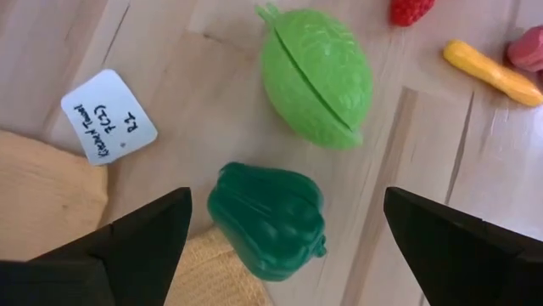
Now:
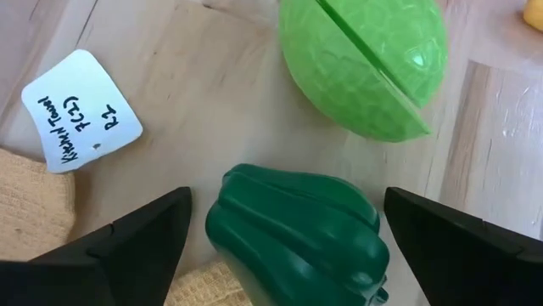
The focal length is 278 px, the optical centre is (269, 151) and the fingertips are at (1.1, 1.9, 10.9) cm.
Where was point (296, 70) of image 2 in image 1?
[272, 96]
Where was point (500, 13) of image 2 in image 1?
[427, 51]
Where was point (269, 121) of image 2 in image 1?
[251, 128]
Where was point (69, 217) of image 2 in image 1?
[103, 197]
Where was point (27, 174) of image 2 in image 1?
[70, 166]
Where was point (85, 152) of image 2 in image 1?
[114, 150]
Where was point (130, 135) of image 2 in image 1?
[147, 137]
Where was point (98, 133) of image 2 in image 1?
[123, 135]
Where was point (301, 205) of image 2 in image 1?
[272, 191]
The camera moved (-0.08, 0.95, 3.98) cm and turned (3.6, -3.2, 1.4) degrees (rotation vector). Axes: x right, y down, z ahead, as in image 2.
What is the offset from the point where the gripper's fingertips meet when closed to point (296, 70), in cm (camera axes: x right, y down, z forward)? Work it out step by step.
Match in image 1: (272, 96)
Lens distortion: small
Corrected for the turn = (272, 96) rotated by (-3.6, 3.2, -1.4) degrees = (286, 114)
Parallax in y = 114 - 70 = 44 px
Pixels from centre = 114 - 151 = -37 px
Depth = (focal length * move down - pixels from centre * move ahead) / parallax = (278 * 0.95 - (-37) * 3.98) / 44 = (264.1 - (-147.26)) / 44 = 411.36 / 44 = 9.3 cm
Right of the camera = (x - centre x) * depth / focal length = (296 - 269) * 9.3 / 278 = 0.9 cm
Down from the camera = (y - centre y) * depth / focal length = (70 - 151) * 9.3 / 278 = -2.7 cm
From the fingertips = (right, down, depth) - fingertips = (0.9, -2.7, 9.3) - (1.1, 1.9, 10.9) = (-0.2, -4.6, -1.6) cm
If I closed now, would that point be between the fingertips? no
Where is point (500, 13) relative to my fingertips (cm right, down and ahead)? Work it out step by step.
Match in image 1: (427, 51)
Lens distortion: small
Corrected for the turn = (427, 51) rotated by (-3.6, 3.2, -1.4) degrees = (442, 63)
Parallax in x = 442 - 500 = -58 px
Pixels from centre = 442 - 269 = 173 px
Depth = (focal length * move right - pixels from centre * move ahead) / parallax = (278 * (-0.08) - 173 * 3.98) / (-58) = (-22.24 - 688.54) / (-58) = -710.78 / (-58) = 12.3 cm
Right of the camera: about 10.4 cm
Down from the camera: about -6.2 cm
From the fingertips = (right, down, depth) - fingertips = (10.4, -6.2, 12.3) - (1.1, 1.9, 10.9) = (9.3, -8.1, 1.4) cm
If I closed now, would that point be between the fingertips? no
